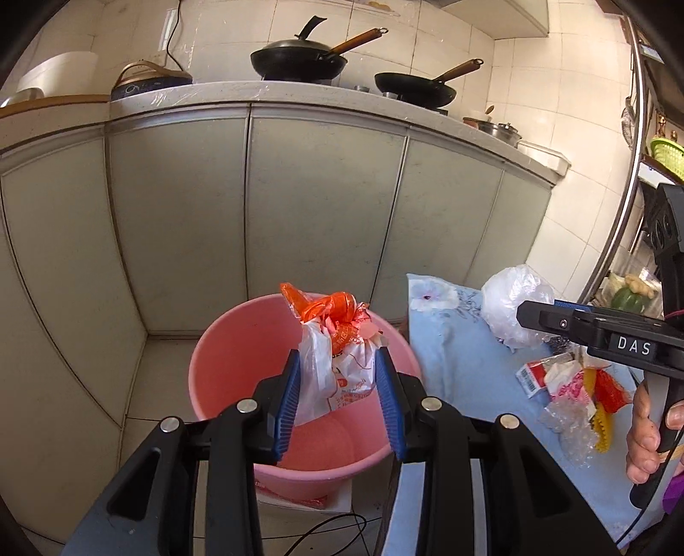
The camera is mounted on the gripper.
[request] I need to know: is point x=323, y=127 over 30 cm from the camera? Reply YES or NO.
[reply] YES.
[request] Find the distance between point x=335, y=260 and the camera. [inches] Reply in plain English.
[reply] Point x=335, y=260 is at a depth of 30.0 in.
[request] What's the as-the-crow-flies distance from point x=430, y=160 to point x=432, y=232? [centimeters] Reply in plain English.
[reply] The real-world distance between point x=430, y=160 and point x=432, y=232 is approximately 23.7 cm.
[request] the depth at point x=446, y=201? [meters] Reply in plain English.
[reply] The camera is separated from point x=446, y=201 by 0.737 m.
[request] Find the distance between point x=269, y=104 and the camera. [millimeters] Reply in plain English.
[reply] Seen from the camera, point x=269, y=104 lies at a depth of 467 mm.
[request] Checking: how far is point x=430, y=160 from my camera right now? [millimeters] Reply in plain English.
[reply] Point x=430, y=160 has a depth from the camera of 645 mm.
